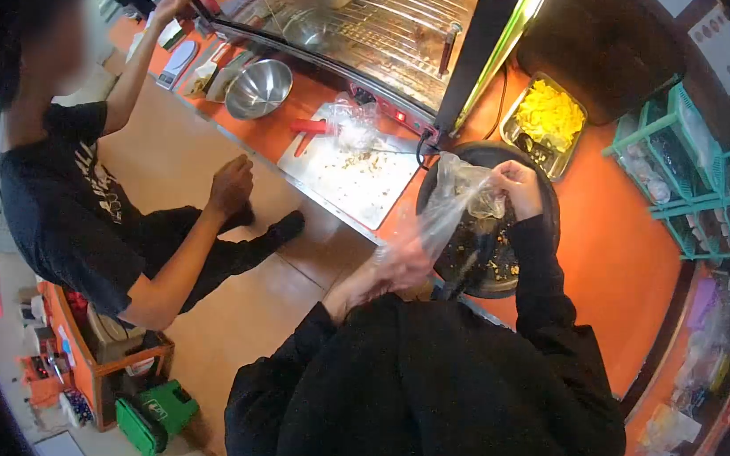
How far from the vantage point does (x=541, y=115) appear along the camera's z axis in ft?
1.867

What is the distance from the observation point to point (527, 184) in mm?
350

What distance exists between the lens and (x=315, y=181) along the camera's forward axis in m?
0.627

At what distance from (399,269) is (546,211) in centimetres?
39.1

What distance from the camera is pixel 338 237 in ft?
4.542

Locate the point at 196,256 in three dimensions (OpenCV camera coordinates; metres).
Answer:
(-0.349, 0.059, 0.482)

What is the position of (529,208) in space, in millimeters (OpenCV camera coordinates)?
(241, -28, 349)

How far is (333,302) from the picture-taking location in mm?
431

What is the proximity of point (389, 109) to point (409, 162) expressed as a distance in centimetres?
13.3

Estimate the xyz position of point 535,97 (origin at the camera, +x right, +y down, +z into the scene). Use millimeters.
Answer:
(456, -359, 569)

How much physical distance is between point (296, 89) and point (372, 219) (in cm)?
42.0

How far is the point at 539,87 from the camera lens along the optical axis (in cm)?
57.6

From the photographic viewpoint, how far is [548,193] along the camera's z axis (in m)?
0.529

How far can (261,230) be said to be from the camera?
148.3cm

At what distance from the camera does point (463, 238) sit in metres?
0.571
